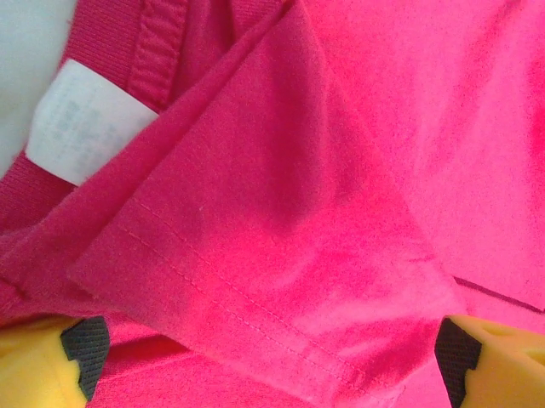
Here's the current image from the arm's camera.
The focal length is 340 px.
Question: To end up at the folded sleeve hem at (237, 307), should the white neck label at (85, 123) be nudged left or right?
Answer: Right.

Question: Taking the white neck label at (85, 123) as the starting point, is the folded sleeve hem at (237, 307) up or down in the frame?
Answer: Down.

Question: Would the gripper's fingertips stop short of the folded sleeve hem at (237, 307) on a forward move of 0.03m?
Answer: No.

